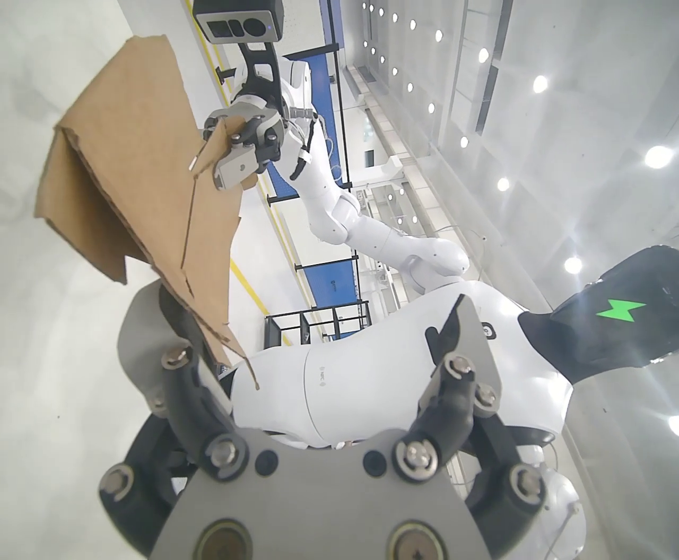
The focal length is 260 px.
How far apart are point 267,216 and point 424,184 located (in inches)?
162.10

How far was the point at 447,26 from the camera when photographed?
4.110 meters

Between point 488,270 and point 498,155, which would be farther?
point 488,270

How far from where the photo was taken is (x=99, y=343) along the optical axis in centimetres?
29.7

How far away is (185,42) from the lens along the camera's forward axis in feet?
5.891

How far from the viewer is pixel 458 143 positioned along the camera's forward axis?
189.00 inches

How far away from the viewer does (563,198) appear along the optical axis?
326.2 centimetres

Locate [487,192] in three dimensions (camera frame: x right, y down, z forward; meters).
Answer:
(2.933, -1.657, 4.456)

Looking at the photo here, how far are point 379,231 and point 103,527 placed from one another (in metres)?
0.637

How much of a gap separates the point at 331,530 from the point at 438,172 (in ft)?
21.042

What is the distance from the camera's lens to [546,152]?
130.90 inches

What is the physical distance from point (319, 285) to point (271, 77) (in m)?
4.199

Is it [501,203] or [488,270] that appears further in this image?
[488,270]

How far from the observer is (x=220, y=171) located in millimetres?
200

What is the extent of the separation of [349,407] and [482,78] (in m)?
5.599

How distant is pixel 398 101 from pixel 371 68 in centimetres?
121.0

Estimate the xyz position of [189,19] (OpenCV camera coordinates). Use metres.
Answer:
(-1.113, -2.182, 1.898)

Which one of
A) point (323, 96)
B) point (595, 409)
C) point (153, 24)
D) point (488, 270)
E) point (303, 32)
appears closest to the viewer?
point (153, 24)

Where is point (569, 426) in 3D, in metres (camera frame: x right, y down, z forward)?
(3.740, 2.162, 3.562)

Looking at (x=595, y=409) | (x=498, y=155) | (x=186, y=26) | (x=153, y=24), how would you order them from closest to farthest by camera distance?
(x=153, y=24) < (x=186, y=26) < (x=595, y=409) < (x=498, y=155)

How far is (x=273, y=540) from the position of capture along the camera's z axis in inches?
1.80

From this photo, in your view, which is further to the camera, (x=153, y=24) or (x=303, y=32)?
(x=303, y=32)

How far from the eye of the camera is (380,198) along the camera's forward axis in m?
6.253
